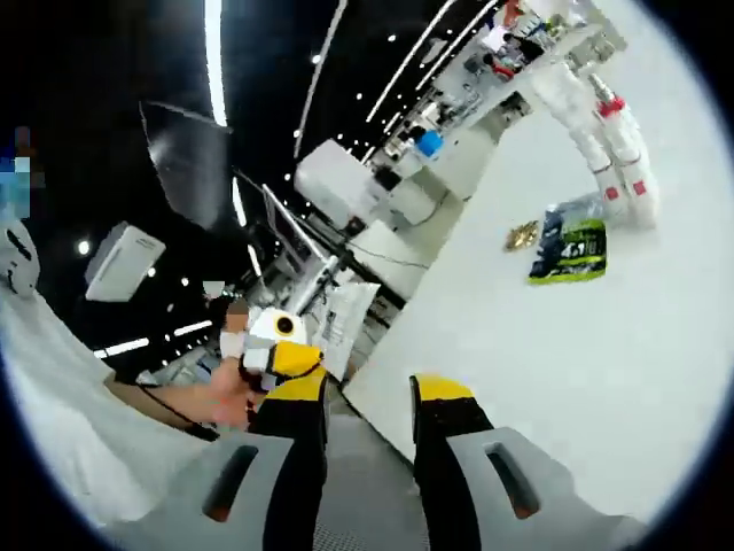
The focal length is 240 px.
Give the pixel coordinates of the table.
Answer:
(596,344)

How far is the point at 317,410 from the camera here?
0.078 metres

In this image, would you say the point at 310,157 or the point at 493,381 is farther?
the point at 310,157

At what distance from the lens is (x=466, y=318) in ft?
1.107

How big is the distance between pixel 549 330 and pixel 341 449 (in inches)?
11.33

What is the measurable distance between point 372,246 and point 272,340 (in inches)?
72.38

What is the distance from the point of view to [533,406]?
158 millimetres

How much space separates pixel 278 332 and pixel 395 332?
0.268 metres

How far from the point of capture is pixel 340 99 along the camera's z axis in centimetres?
370.1

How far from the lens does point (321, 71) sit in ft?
8.591

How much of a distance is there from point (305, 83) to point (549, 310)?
379.7 cm

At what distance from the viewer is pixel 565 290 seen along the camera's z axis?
0.210m

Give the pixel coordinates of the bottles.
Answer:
(608, 126)

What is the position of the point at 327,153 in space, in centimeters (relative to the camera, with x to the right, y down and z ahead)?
(-86.7, -246.2, 462.1)

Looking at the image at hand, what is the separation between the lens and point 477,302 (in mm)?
341

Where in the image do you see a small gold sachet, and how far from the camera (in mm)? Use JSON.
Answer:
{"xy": [522, 234], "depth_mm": 349}

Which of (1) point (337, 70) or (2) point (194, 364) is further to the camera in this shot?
(2) point (194, 364)

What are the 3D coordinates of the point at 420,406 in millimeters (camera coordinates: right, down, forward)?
(20, 53, 83)

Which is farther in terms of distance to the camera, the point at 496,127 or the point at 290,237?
the point at 496,127

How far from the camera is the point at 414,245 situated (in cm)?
346.3

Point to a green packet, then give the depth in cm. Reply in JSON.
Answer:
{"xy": [569, 253], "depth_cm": 22.9}
